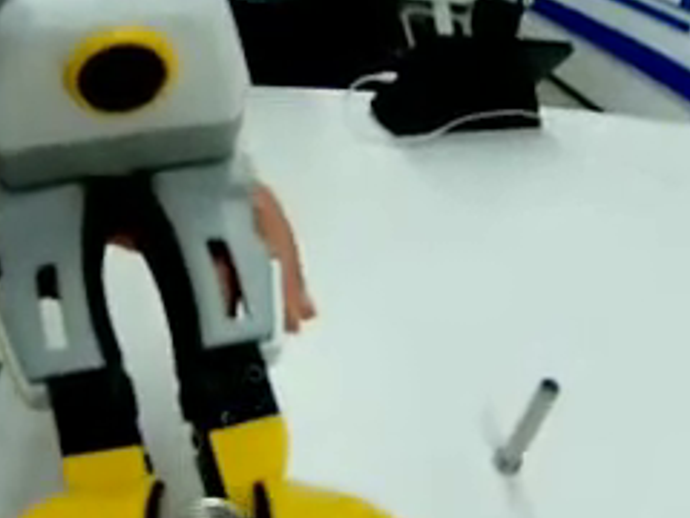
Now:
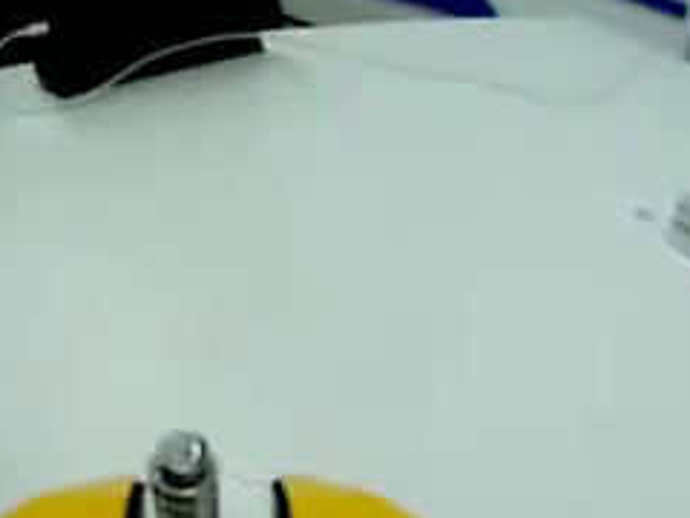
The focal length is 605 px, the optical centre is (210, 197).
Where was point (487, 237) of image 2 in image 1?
[677, 320]
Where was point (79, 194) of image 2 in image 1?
[422, 223]
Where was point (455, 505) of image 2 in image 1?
[630, 463]
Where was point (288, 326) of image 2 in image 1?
[557, 346]
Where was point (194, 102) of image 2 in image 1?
[492, 165]
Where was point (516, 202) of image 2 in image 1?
out of view
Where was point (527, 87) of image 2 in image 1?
out of view
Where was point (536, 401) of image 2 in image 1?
[681, 425]
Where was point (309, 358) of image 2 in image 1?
[567, 367]
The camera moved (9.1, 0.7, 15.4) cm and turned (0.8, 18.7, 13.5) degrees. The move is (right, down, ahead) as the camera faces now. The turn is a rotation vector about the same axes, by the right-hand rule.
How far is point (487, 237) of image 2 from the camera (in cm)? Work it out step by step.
Match in image 1: (677, 320)
Lens distortion: too large to triangulate
Depth by eye ~ 29.2 cm
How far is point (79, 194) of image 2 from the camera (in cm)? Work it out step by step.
Match in image 1: (422, 223)
Lens distortion: too large to triangulate
Depth by eye ~ 34.4 cm
